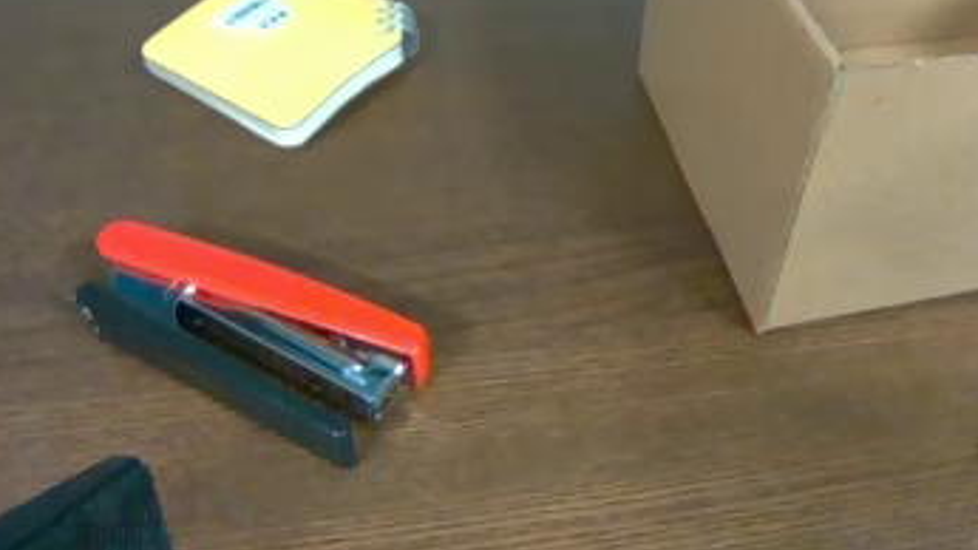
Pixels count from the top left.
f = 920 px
Prompt: For someone behind the camera facing the same way, is the red stapler on their left-hand side?
Response: yes

Prompt: Counting pixel columns from the left edge, does the red stapler come after the middle column?
Response: no

